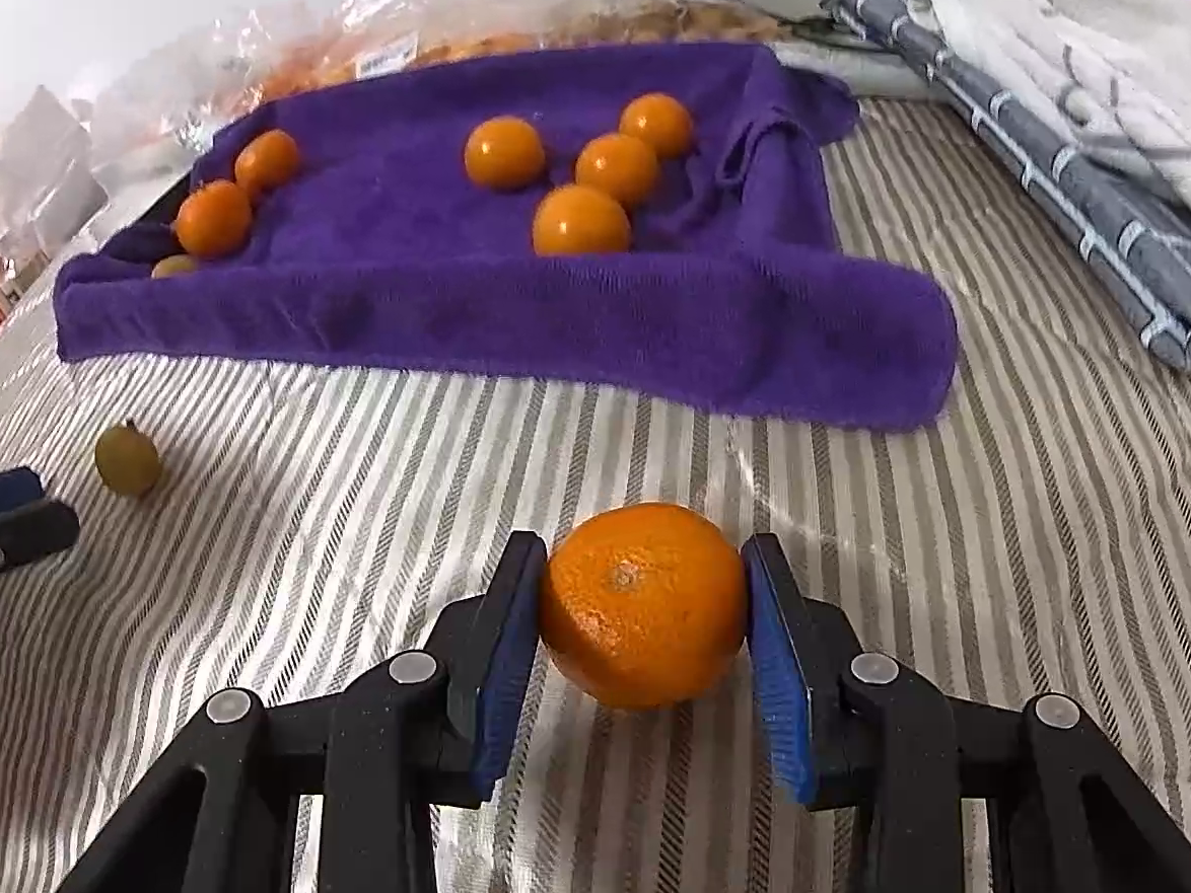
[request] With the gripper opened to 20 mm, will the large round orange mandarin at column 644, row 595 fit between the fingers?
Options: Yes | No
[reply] No
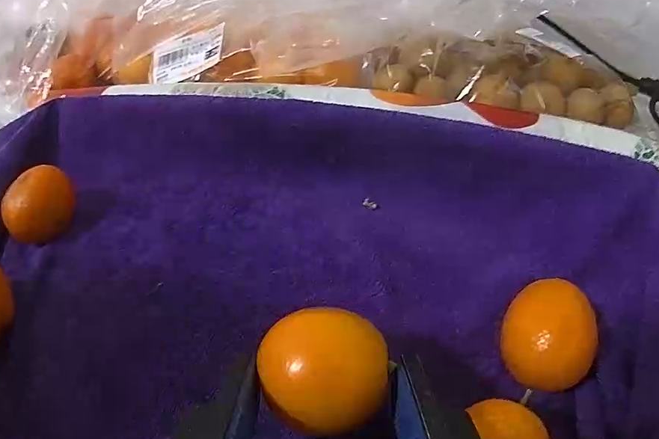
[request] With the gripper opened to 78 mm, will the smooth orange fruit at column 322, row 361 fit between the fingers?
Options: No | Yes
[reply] Yes
